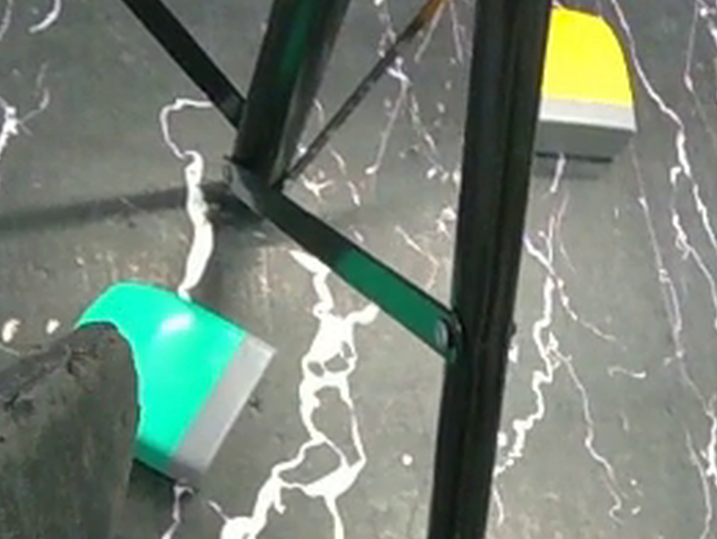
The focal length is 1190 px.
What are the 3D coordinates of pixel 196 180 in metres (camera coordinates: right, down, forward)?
(-0.051, -0.029, 0.390)

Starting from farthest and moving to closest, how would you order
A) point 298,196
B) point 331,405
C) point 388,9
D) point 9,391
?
point 388,9, point 298,196, point 331,405, point 9,391

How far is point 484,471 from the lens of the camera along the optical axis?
0.820ft

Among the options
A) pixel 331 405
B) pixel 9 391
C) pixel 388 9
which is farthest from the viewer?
pixel 388 9

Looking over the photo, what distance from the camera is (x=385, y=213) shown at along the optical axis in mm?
401

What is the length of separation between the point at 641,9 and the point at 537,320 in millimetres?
151

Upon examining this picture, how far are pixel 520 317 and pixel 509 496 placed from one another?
0.061m

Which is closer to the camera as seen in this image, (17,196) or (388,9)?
(17,196)

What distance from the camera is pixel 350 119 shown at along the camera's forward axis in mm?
413

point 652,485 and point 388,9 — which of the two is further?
point 388,9

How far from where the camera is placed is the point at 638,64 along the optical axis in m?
0.455

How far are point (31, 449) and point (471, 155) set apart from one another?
11.3cm

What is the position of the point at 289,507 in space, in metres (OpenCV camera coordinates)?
(-0.018, 0.068, 0.352)

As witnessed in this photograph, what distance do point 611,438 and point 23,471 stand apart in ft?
0.959

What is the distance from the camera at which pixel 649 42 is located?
46.1 centimetres

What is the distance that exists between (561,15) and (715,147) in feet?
0.262

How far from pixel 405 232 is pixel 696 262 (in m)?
0.109

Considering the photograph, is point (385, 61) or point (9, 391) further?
point (385, 61)

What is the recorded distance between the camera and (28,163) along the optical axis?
0.380 meters

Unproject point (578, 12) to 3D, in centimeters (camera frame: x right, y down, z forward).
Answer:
(8.2, -9.5, 43.1)

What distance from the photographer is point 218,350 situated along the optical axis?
343 millimetres

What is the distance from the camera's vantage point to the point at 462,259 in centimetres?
22.3

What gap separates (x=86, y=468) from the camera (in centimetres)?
13.6
